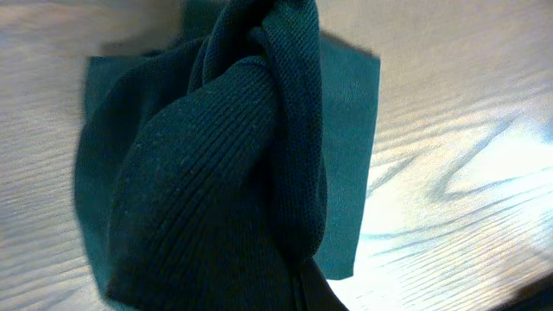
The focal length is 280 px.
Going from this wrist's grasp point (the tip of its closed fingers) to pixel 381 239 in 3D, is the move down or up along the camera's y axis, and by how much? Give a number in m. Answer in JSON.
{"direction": "down", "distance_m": 0.044}

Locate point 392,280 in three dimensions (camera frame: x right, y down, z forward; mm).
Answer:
(111, 120, 270)

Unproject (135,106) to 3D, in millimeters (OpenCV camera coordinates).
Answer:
(-90, -31, 176)

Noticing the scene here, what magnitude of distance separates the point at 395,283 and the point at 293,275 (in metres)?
0.250

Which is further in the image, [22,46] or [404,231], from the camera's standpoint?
[404,231]

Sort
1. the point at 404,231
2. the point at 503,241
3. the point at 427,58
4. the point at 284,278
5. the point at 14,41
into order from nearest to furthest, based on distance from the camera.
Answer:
the point at 284,278, the point at 14,41, the point at 427,58, the point at 404,231, the point at 503,241

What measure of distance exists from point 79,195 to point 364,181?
0.726 ft

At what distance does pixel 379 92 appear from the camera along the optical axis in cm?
23.5

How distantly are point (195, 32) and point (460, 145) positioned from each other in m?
0.250

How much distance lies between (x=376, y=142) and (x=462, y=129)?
3.49 inches

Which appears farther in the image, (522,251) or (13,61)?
(522,251)

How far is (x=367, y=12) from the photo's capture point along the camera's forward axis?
22.2 centimetres

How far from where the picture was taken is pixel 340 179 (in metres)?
0.235

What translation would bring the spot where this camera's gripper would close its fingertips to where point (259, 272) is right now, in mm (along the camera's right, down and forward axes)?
(-4, -6, -28)

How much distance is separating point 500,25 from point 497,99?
6.5 cm

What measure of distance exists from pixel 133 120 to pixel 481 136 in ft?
0.978

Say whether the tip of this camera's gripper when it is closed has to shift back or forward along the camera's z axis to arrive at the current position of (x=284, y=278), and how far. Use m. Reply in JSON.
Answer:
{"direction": "back", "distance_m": 0.028}

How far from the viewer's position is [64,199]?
200 millimetres

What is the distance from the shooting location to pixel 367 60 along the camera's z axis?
22.8 centimetres

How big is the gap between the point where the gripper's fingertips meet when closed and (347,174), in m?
0.154

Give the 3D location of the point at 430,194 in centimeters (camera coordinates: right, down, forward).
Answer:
(14.4, 3.6, 26.3)

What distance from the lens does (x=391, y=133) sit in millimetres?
244

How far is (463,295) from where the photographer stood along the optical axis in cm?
29.1

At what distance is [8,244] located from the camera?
0.649ft

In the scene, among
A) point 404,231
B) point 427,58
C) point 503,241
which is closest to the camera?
point 427,58

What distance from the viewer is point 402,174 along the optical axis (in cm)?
25.3
